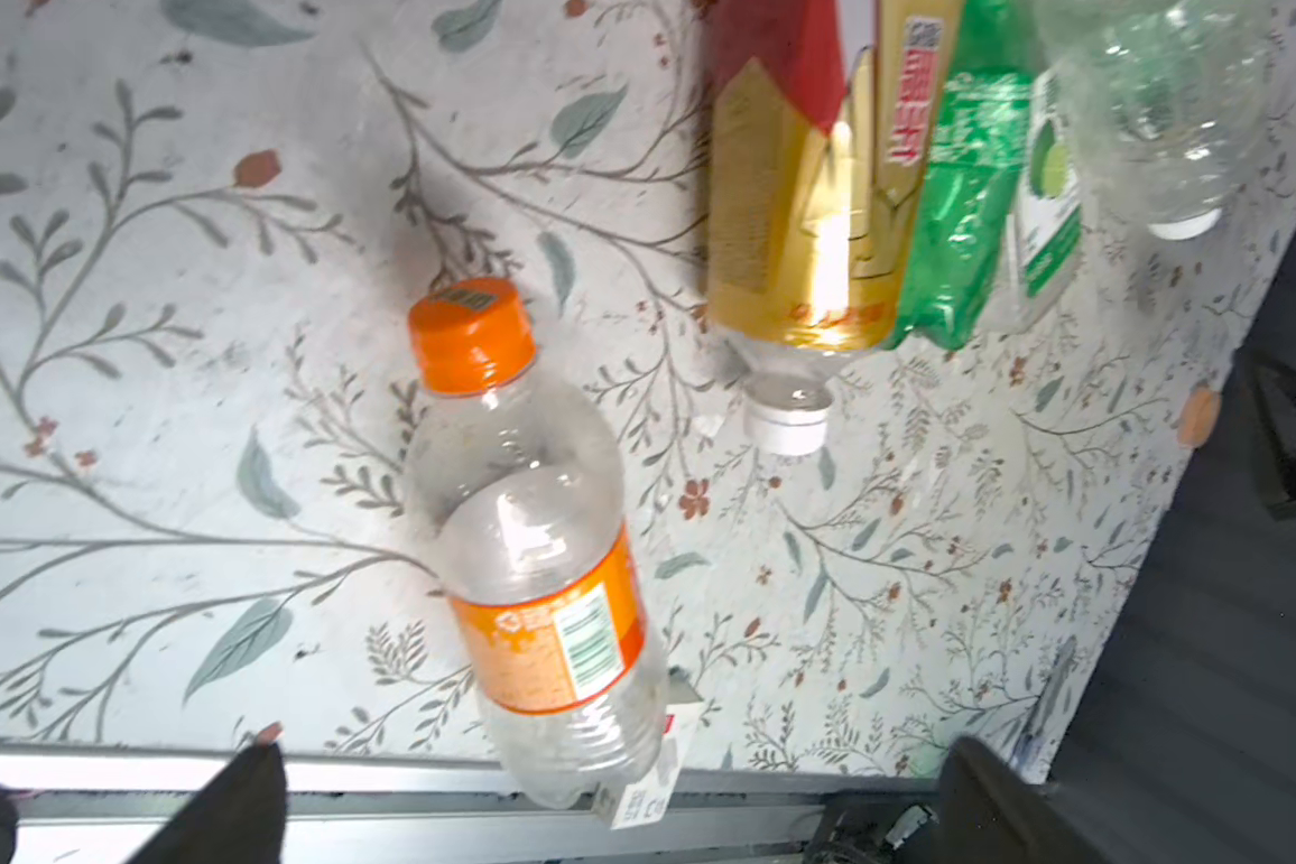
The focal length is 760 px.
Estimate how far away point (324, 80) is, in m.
0.19
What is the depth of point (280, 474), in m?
0.21
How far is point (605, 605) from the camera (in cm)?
21.2
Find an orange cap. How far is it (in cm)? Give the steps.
Pixel: (469, 328)
Edges: (414, 354), (528, 319)
Size in the image = sqrt((528 - 414)^2 + (354 - 319)^2) = 119 px
True size: about 2.9 cm
Distance = focal length * true size / size in the image = 760 * 2.9 / 119 = 18.5 cm
